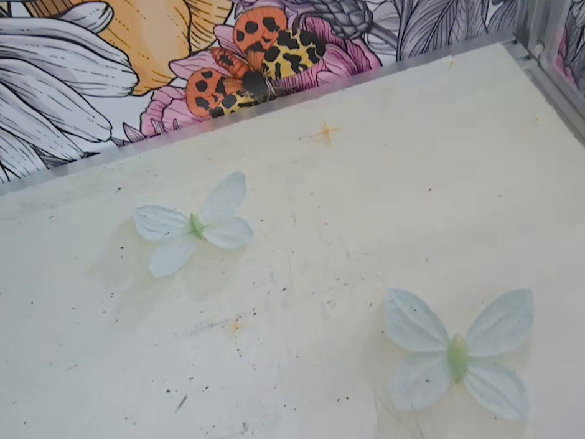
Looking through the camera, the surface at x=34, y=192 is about 46 cm away.
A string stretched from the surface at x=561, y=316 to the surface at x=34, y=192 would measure 48 cm.
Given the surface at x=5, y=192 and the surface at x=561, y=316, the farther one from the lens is the surface at x=5, y=192.
